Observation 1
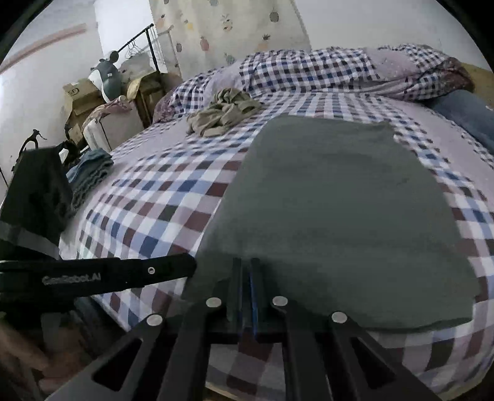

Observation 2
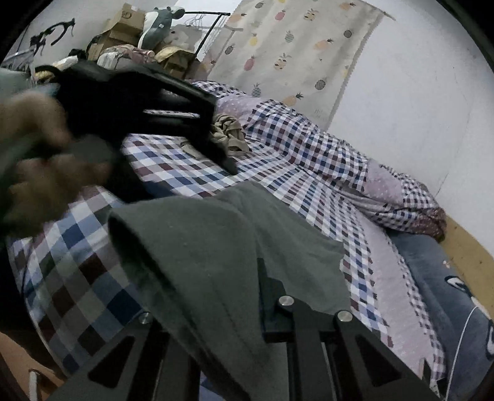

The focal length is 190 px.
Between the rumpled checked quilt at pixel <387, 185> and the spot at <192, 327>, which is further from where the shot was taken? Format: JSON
{"value": "rumpled checked quilt at pixel <387, 185>"}
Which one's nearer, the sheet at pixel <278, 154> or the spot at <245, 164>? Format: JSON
{"value": "spot at <245, 164>"}
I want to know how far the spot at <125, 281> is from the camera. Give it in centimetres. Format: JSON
{"value_cm": 13.4}
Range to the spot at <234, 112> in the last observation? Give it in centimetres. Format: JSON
{"value_cm": 88.2}
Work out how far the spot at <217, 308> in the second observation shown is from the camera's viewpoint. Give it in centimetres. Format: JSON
{"value_cm": 6.7}
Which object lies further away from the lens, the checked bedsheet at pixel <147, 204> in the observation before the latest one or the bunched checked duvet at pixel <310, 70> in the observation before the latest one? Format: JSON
{"value": "bunched checked duvet"}
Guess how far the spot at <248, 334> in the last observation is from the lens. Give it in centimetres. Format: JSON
{"value_cm": 6.4}
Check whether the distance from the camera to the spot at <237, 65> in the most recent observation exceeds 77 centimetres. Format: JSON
{"value": true}
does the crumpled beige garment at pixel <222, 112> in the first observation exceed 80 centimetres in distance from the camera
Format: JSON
{"value": false}
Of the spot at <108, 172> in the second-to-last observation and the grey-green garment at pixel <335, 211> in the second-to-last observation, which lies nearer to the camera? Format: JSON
{"value": "grey-green garment at pixel <335, 211> in the second-to-last observation"}
